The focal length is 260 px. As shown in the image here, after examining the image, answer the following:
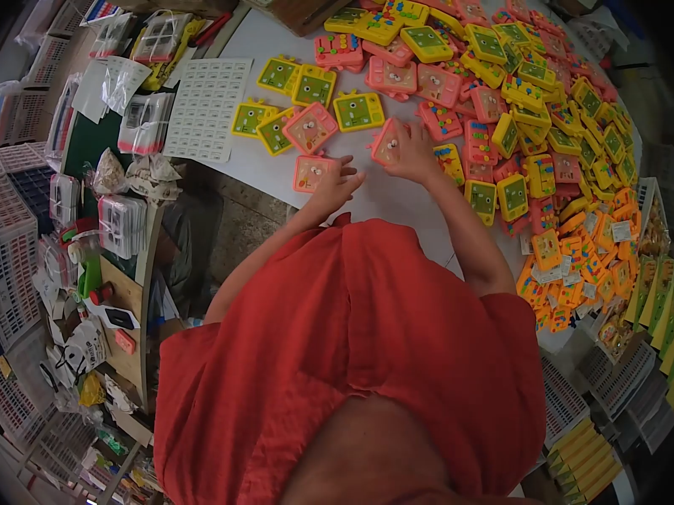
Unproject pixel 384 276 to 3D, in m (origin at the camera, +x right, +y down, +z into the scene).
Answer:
(0.048, 0.024, 0.261)

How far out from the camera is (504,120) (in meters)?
0.413

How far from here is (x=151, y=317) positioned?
0.948m

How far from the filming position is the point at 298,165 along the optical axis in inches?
21.84

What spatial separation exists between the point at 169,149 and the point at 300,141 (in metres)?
0.391

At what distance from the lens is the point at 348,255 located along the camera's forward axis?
279 millimetres

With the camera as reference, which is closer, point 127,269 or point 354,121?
point 354,121

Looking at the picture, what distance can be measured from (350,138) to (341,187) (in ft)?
0.671

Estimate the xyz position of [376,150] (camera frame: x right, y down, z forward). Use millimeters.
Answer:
(82, -209, 500)

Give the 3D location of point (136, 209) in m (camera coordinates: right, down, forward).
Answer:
(-0.567, -0.130, 0.567)

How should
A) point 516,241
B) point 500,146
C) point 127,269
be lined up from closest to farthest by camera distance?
point 500,146 → point 516,241 → point 127,269

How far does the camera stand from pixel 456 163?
54.1 centimetres

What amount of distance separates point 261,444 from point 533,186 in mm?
706

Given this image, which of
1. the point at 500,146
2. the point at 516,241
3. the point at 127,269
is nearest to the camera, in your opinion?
the point at 500,146

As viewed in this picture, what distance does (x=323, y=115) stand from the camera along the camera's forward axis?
501mm

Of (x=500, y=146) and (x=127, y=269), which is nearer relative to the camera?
(x=500, y=146)

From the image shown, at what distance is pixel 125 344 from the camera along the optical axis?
747 mm

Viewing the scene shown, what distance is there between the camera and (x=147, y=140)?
508 millimetres

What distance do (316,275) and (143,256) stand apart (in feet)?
2.376

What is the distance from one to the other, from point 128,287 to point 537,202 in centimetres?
130.3

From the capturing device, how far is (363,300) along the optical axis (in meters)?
0.238

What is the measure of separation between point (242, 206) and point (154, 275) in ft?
1.939
